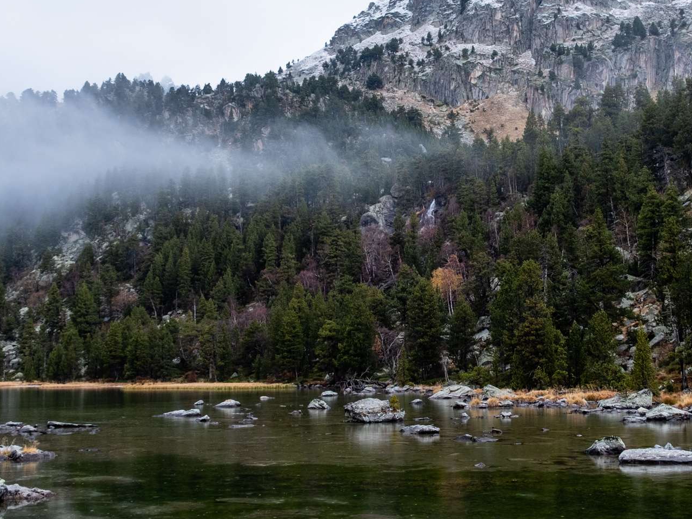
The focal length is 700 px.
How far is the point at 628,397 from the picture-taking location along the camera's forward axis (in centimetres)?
5928

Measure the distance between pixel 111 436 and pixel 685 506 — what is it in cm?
3718

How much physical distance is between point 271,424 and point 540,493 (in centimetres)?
3248

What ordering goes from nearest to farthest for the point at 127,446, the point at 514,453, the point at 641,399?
the point at 514,453, the point at 127,446, the point at 641,399

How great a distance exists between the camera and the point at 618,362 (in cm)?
7734

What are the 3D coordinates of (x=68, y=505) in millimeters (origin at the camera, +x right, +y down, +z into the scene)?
(-9132, 8201, 24725)

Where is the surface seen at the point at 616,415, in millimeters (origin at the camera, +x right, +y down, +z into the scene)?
(21316, 12285, 53768)

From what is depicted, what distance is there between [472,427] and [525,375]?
32.2 metres

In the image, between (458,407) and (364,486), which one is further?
(458,407)

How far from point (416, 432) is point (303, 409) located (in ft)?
84.9

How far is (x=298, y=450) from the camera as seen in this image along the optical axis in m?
38.6

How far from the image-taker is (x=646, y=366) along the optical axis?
204 feet

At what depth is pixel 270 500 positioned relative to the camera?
80.5ft

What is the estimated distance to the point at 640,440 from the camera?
37.6 metres

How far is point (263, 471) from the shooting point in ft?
103

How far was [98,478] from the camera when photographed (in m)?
30.6

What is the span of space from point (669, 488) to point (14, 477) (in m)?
26.4

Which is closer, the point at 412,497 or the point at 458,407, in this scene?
the point at 412,497

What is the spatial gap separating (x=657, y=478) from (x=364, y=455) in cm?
1445

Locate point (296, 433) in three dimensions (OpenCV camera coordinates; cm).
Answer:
(-308, 1141, 4691)

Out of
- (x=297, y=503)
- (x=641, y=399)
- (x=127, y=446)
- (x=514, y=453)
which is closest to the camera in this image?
(x=297, y=503)

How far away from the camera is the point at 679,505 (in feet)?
69.9

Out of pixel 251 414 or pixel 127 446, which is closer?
pixel 127 446
